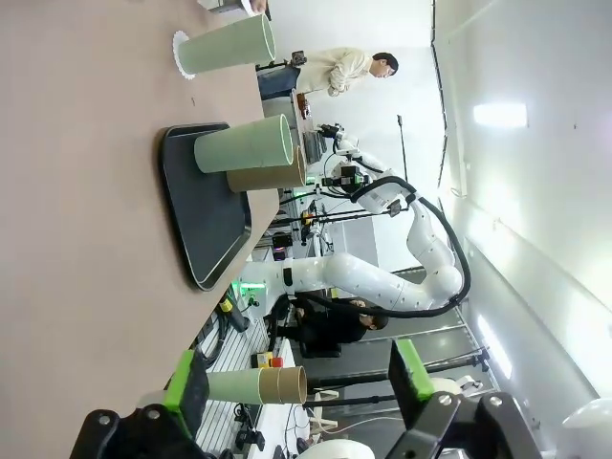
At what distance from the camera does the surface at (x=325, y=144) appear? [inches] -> 109.1
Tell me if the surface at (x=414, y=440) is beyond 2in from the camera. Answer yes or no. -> yes
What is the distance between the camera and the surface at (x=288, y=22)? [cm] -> 273.3
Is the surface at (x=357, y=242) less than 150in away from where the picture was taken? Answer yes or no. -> yes
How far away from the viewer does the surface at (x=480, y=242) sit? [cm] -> 361.7
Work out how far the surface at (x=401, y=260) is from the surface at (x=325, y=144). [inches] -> 62.1
